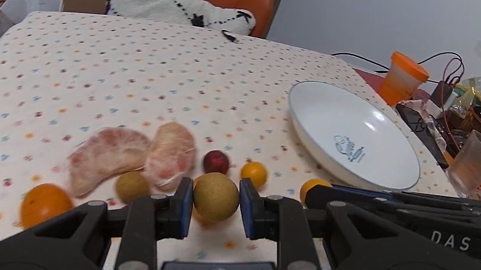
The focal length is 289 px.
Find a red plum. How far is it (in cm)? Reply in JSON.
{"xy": [215, 162], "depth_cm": 24.9}
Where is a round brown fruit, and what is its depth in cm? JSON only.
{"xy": [214, 197], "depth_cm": 13.6}
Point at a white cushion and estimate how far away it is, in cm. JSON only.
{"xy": [178, 5], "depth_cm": 83.8}
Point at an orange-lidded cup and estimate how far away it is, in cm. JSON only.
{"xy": [402, 83], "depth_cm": 52.9}
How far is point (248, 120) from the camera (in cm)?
34.6
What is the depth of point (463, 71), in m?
0.581
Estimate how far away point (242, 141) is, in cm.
31.1
